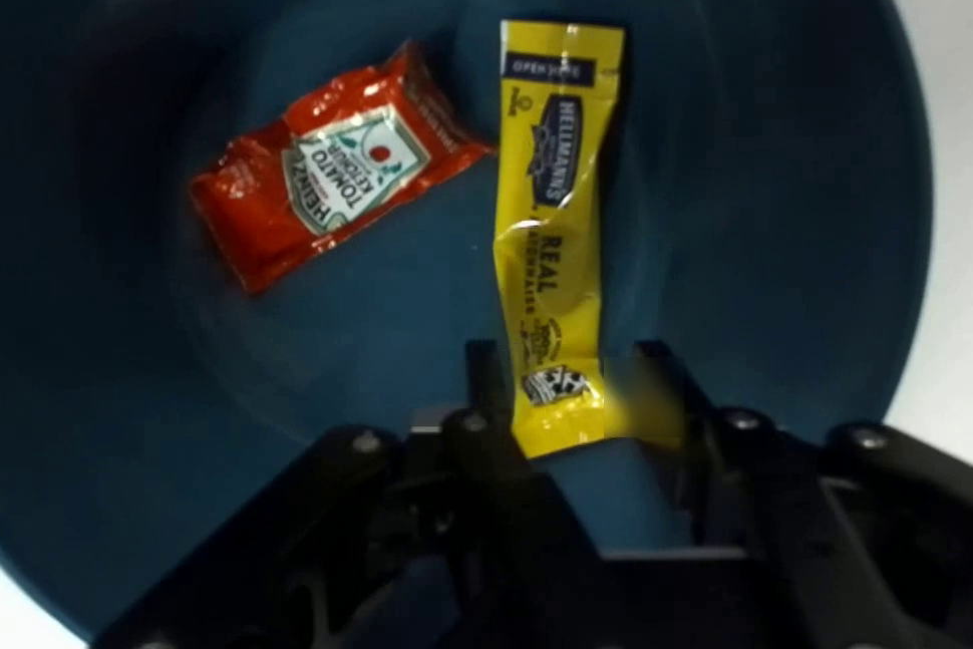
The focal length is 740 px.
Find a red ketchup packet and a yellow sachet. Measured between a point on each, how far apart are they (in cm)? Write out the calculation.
Red ketchup packet: at (337, 167), depth ≈ 16.9 cm
Yellow sachet: at (552, 227), depth ≈ 17.9 cm
Difference across the image ≈ 5.2 cm
Depth difference = 17.9 − 16.9 = 1.0 cm
Straight-line distance = √(difference across the image² + depth difference²) = √(5.2² + 1.0²) = 5.3 cm
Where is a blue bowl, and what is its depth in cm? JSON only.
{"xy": [774, 178], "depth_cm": 16.0}
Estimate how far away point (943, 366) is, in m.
0.235
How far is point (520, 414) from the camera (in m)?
0.189
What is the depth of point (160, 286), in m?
0.169
